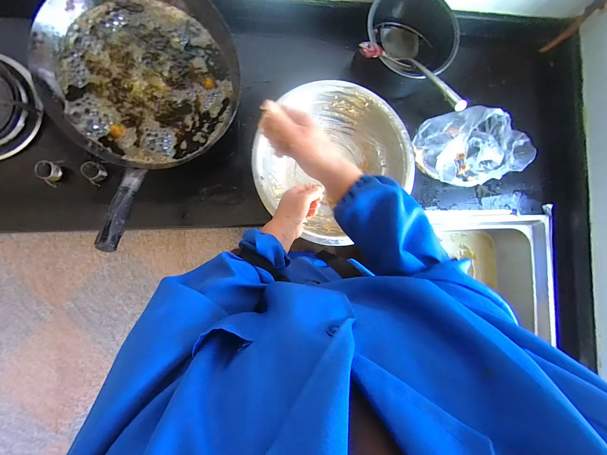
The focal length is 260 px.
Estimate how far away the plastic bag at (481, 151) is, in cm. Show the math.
Endpoints: (415, 164), (526, 134)
Actual size ~ 29.5 cm
Size in the image = sqrt((526 - 415)**2 + (164 - 134)**2) = 115 px
Distance from the camera = focal length * actual size / size in the image = 260 * 29.5 / 115 = 66.7 cm
